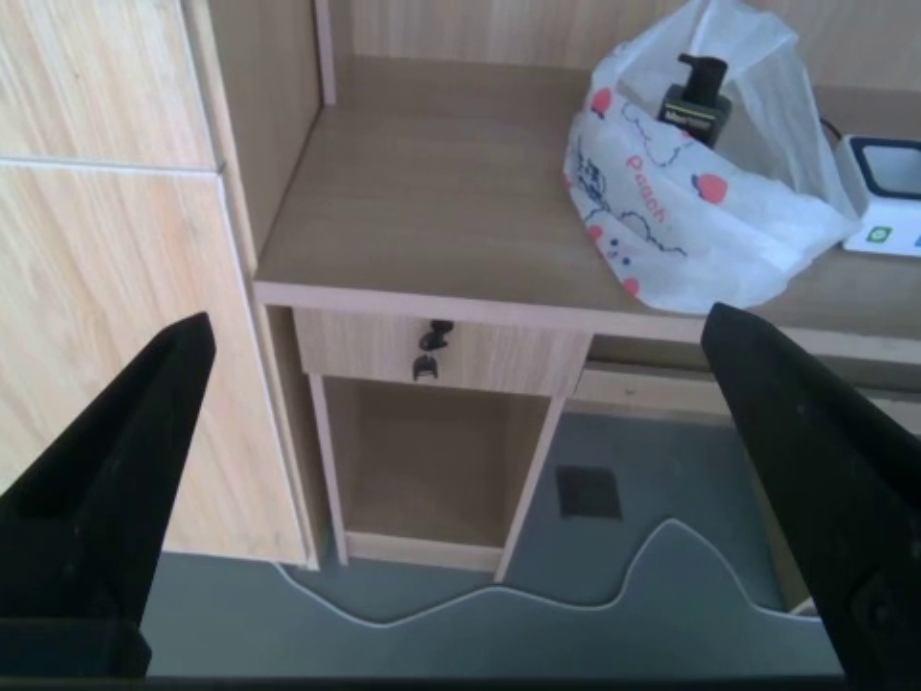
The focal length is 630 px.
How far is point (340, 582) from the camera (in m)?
1.001
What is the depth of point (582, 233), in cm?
59.1
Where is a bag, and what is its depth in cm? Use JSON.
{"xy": [710, 219], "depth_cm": 49.0}
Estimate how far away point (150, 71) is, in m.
0.412
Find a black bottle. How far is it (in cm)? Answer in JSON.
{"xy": [693, 106], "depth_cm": 57.0}
